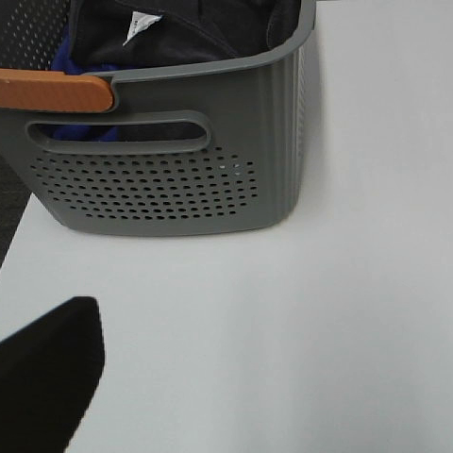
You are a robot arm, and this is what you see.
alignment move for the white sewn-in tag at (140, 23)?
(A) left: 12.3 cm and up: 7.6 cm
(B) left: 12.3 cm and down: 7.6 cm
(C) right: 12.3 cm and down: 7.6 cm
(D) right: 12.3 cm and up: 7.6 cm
A
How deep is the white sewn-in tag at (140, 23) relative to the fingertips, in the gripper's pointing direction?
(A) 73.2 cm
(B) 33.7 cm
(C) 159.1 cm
B
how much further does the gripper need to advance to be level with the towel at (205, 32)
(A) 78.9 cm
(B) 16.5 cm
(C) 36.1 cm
C
